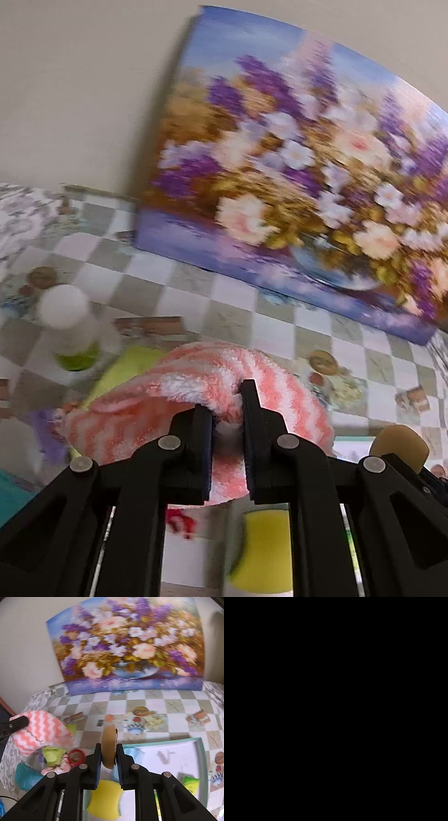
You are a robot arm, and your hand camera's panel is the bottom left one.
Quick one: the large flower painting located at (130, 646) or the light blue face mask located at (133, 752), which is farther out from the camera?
large flower painting
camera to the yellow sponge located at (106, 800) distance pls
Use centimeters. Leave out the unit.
15.8
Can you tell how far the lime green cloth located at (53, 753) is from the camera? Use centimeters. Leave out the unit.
27.2
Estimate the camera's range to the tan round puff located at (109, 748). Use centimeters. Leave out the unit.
9.4
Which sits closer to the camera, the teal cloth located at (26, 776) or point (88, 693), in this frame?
teal cloth located at (26, 776)
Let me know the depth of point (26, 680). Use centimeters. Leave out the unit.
59.7
